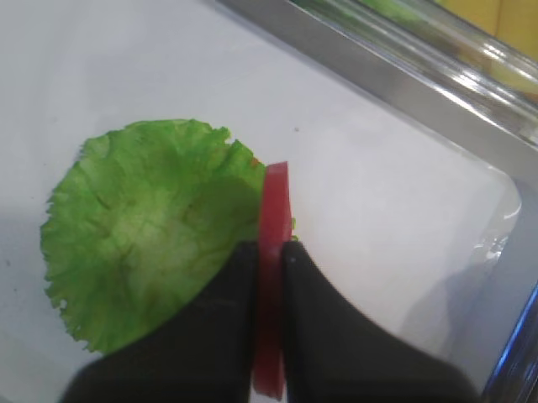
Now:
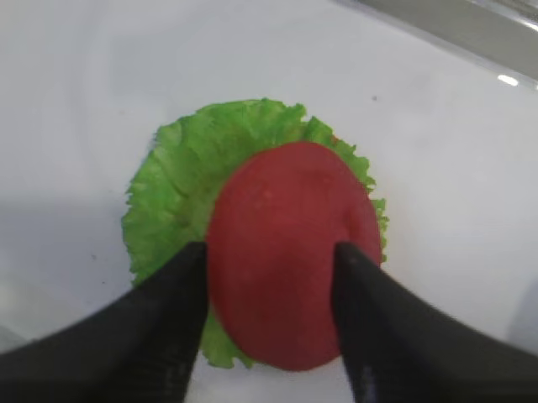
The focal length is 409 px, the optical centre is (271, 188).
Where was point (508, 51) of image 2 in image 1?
[406, 97]
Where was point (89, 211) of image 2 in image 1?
[6, 218]
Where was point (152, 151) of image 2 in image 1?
[78, 162]
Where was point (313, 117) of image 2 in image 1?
[236, 141]
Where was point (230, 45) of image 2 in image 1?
[164, 68]
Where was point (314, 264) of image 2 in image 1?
hidden
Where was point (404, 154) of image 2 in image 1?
[317, 180]
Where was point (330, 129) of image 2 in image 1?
[251, 153]
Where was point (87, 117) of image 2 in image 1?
[13, 124]
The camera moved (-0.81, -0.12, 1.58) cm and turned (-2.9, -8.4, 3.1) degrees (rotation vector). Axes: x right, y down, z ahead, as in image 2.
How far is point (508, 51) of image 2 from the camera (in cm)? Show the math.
Match in image 1: (406, 97)
Lens distortion: small
With the camera's turn undone = (406, 97) rotated by (2.9, 8.4, -3.1) degrees = (473, 59)
Parallax in x = 473 - 508 = -35 px
Pixels from centre = 473 - 271 = 202 px
Depth = (focal length × move right - pixels from centre × move ahead) / parallax = (409 × (-0.81) - 202 × 1.58) / (-35) = (-331.29 - 319.16) / (-35) = -650.45 / (-35) = 18.6 cm
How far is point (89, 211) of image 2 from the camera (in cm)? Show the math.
Match in image 1: (6, 218)
Lens distortion: small
With the camera's turn undone = (6, 218) rotated by (2.9, 8.4, -3.1) degrees = (86, 207)
Parallax in y = 207 - 211 = -4 px, too small to triangulate
Depth by eye ≈ 20.7 cm
